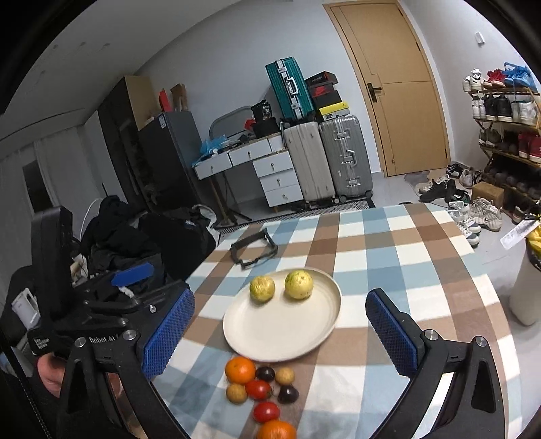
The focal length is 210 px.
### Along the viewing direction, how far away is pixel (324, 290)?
About 34.0 cm.

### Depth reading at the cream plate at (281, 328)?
About 30.4 cm.

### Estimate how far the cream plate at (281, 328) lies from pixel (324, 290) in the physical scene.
About 9.7 cm.

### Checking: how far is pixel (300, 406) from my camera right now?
About 18.3 cm.

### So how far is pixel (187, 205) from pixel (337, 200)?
About 159.1 cm.

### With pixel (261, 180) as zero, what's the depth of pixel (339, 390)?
About -170.8 cm.

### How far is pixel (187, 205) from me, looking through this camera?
About 213.4 cm.

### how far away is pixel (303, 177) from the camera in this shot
About 179.1 cm.

